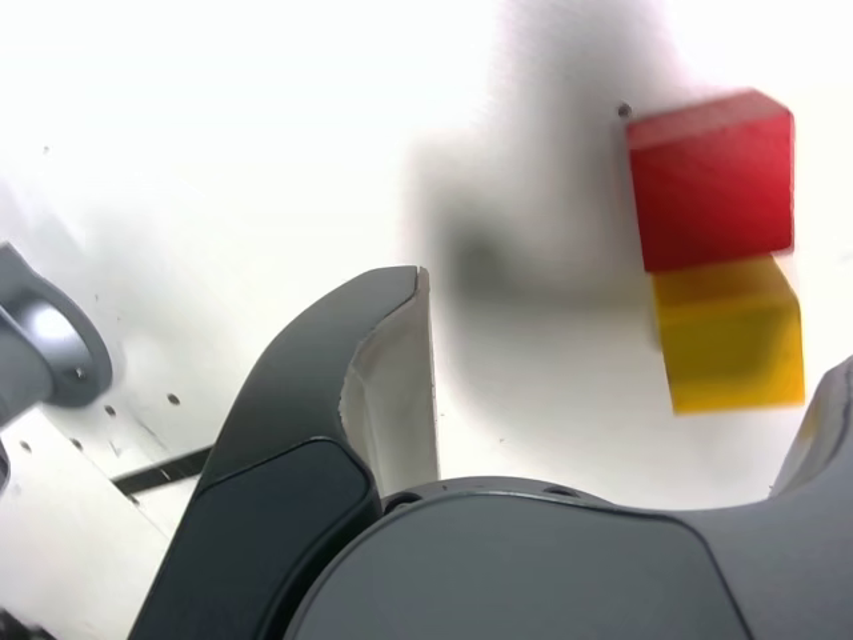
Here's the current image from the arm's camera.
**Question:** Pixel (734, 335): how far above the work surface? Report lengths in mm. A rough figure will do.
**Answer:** 41

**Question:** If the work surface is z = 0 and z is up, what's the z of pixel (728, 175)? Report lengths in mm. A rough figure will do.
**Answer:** 42

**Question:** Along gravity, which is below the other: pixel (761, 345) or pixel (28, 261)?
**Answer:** pixel (28, 261)

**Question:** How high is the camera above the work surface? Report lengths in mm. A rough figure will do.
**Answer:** 201

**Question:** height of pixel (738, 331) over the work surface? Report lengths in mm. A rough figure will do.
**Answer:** 41

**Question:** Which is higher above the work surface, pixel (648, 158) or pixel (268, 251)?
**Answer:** pixel (648, 158)

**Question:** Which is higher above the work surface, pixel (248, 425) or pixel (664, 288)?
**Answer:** pixel (248, 425)

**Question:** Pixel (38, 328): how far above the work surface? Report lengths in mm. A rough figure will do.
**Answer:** 20

